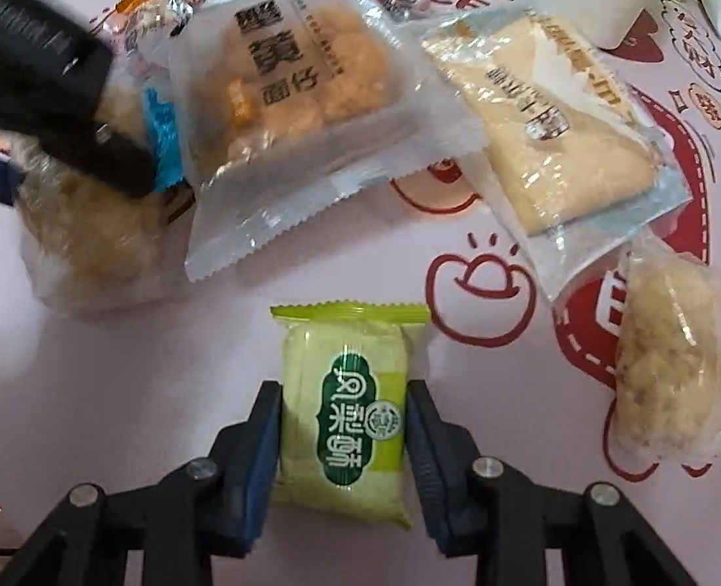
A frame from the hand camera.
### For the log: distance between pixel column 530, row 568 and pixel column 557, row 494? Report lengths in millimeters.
28 mm

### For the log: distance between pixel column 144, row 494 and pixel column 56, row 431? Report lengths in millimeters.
101 mm

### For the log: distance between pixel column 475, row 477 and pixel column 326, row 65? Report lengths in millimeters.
124 mm

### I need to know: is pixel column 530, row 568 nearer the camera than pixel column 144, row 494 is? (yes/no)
yes

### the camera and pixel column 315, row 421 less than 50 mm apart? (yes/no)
no

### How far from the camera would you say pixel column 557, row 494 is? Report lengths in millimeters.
72 mm

